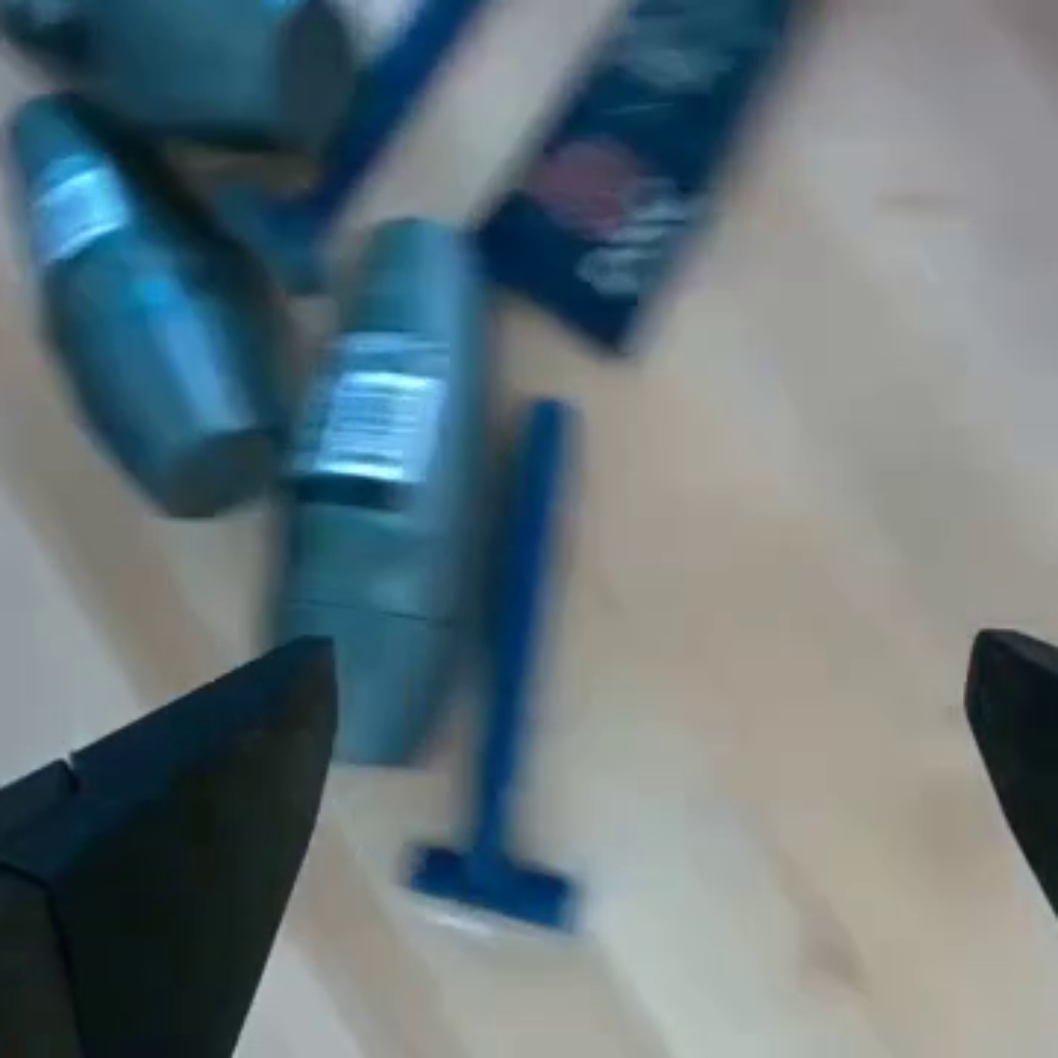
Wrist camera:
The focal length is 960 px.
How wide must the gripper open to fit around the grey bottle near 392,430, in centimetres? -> About 3.6 centimetres.
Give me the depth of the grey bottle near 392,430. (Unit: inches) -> I'd say 7.3 inches.
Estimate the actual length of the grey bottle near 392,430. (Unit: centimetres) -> Approximately 11.0 centimetres.
